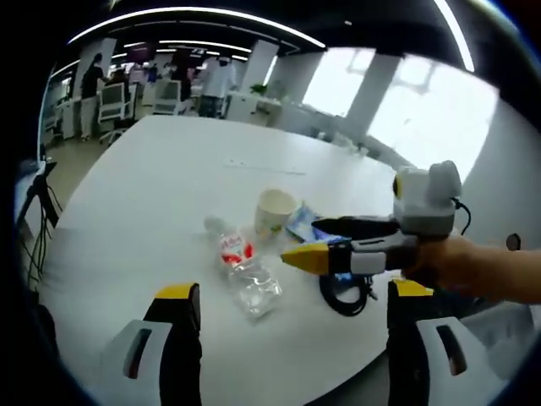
If a radar at the camera scanned the scene, which of the cup or the plastic bottle @ [256, 291] would give the longer echo delay?
A. the cup B. the plastic bottle
-> A. the cup
Would the cup need a longer hook than the plastic bottle @ [256, 291] to pull it in to the camera?
A. no B. yes
-> B. yes
